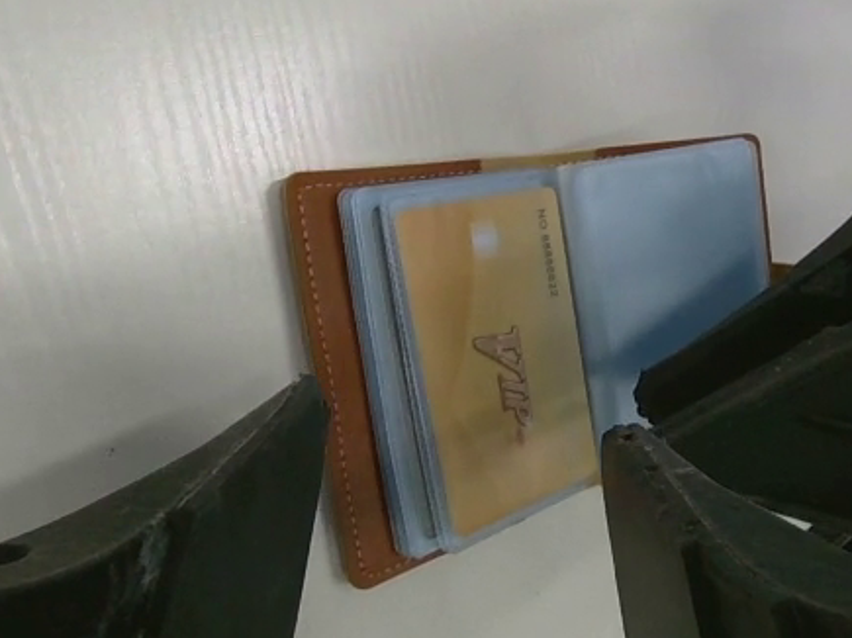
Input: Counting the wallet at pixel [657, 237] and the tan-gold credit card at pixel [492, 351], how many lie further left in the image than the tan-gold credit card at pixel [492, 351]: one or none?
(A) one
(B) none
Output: (B) none
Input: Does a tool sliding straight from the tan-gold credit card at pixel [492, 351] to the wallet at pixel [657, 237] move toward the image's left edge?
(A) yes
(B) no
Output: (B) no
